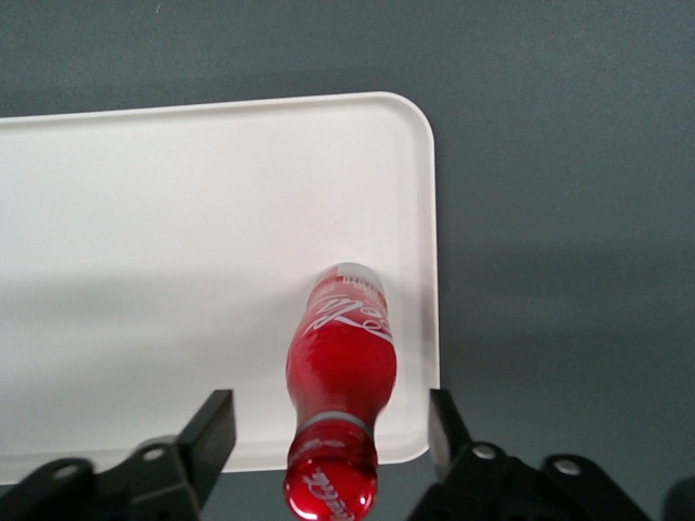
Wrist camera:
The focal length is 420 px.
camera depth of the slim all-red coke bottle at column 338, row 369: 16.4cm
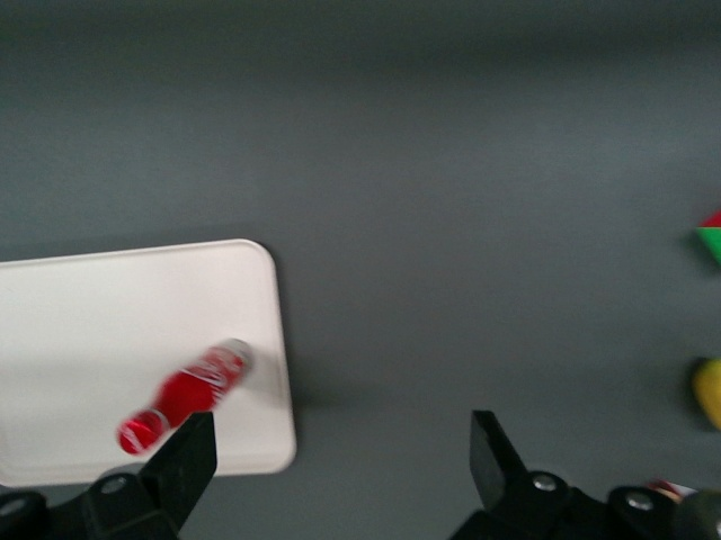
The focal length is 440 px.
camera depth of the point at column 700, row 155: 44.5cm
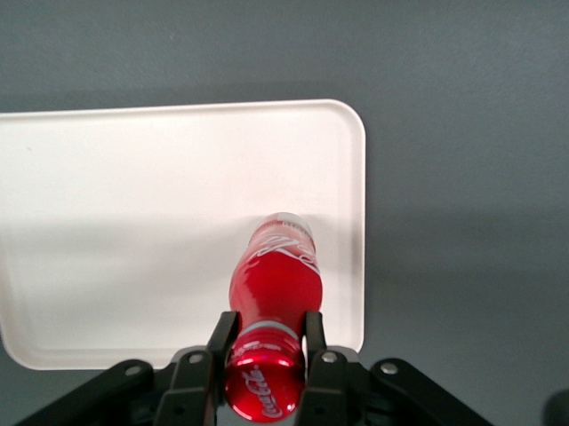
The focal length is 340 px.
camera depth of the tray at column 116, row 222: 33.8cm
